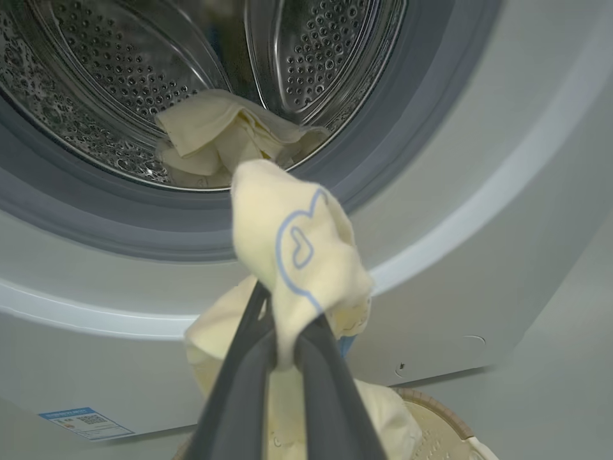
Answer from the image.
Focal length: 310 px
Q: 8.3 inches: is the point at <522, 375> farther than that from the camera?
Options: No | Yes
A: Yes
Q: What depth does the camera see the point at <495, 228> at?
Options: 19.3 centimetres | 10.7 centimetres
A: 19.3 centimetres
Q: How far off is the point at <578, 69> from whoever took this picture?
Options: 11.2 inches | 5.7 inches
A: 5.7 inches
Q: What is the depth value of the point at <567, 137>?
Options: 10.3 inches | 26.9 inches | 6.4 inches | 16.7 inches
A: 6.4 inches
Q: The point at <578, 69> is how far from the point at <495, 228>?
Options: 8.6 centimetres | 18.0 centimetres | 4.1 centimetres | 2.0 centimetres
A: 8.6 centimetres
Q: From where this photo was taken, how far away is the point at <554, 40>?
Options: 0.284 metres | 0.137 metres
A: 0.137 metres
